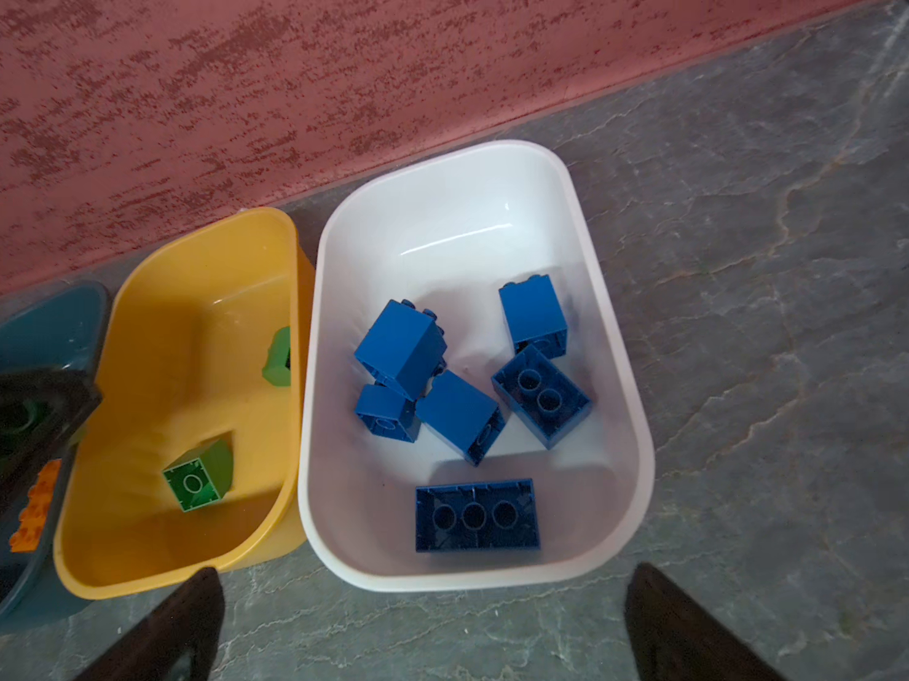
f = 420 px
> Should someone behind the camera, looking the same way, grab the green block near (198, 477) with their left or right hand if they want to reach across their body?
right
> Suppose the green block near (198, 477) is to be moved into the blue block near (469, 515)'s column of the photo. Is the needed shift toward the right?
yes
